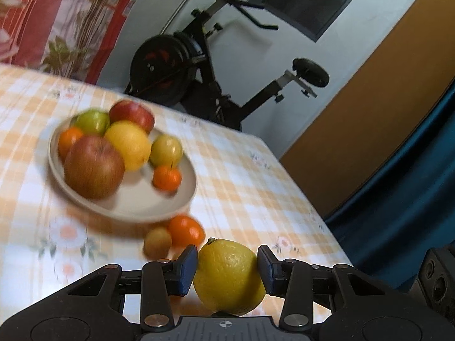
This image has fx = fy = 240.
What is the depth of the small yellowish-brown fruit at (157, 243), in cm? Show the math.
Actual size: about 2.8 cm
Opposite edges: (143, 243), (172, 243)
Apparent size = 172 - 143 = 29 px
Distance = focal length * actual size / apparent size = 240 * 2.8 / 29 = 23.2 cm
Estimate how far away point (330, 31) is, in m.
1.06
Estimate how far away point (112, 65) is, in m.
1.24
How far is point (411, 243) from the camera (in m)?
0.51
